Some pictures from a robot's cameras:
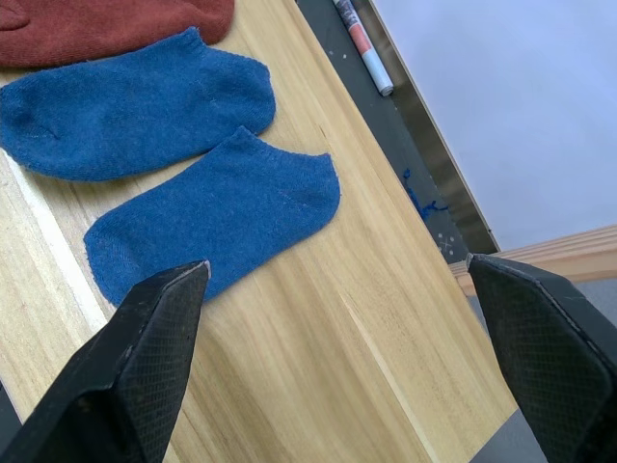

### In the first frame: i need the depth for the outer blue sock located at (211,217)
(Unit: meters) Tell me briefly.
0.235 meters or so.

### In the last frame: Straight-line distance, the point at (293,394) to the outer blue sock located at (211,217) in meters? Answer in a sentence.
It comes to 0.122 meters.

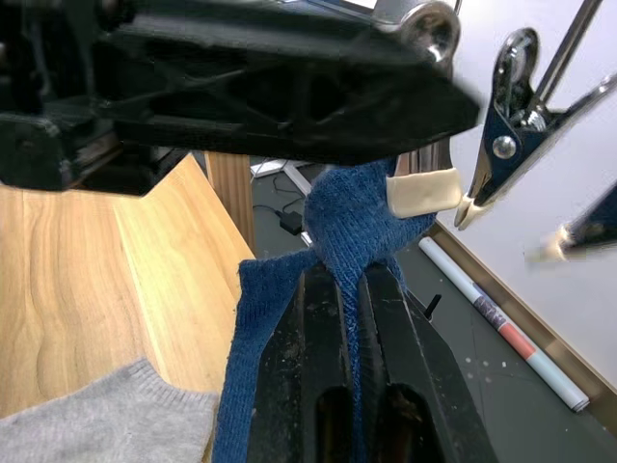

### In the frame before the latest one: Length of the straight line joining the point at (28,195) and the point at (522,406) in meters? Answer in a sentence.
It's about 0.241 meters.

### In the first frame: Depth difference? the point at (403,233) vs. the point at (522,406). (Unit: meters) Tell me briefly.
0.223 meters farther.

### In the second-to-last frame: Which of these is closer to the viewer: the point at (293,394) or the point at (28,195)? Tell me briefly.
The point at (28,195).

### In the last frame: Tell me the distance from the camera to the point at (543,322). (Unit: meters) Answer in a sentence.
It's 1.006 meters away.

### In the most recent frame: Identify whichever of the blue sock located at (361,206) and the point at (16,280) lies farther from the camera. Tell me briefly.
the point at (16,280)

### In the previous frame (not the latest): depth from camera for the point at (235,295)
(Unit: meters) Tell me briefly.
0.236 meters or so.

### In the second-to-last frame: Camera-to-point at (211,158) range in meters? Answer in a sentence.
That's 0.249 meters.

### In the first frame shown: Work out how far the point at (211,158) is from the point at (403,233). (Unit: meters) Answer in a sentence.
That's roughly 0.158 meters.

